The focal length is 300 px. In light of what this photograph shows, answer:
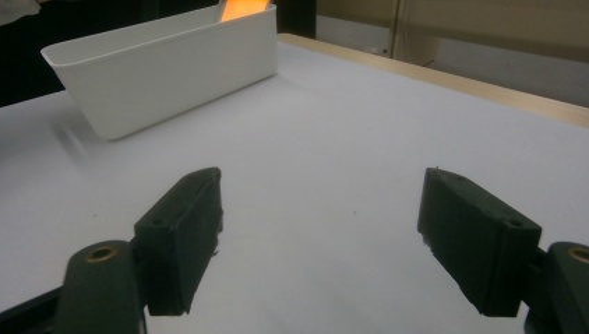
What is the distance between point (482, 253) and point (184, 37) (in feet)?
1.173

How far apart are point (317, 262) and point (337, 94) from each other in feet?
0.820

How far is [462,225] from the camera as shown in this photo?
0.079 meters

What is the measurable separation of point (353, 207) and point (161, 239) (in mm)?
201

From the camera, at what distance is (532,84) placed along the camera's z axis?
5.880ft

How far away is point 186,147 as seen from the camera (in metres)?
0.329

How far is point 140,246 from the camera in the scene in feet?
0.216

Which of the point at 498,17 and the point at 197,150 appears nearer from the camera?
the point at 197,150

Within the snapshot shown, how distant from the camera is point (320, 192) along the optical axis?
0.266 m

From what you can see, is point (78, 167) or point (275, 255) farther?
point (78, 167)

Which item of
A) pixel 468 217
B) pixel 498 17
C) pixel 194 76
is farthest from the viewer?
pixel 498 17

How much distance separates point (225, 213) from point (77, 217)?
130mm

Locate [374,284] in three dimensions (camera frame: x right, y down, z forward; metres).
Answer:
(0.053, 0.077, 0.199)

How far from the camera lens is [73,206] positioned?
0.270 metres

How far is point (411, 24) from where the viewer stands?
5.367ft

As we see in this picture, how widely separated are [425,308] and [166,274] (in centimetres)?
17.2

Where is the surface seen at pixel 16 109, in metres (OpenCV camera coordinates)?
(-0.390, -0.080, 0.421)

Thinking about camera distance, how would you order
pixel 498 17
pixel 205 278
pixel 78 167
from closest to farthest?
pixel 205 278
pixel 78 167
pixel 498 17

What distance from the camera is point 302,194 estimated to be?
264 mm

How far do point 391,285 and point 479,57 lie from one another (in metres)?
2.473

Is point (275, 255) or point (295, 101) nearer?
point (275, 255)

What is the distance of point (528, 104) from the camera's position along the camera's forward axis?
1.286 feet

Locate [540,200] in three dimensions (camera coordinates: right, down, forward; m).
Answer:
(0.199, 0.027, 0.243)
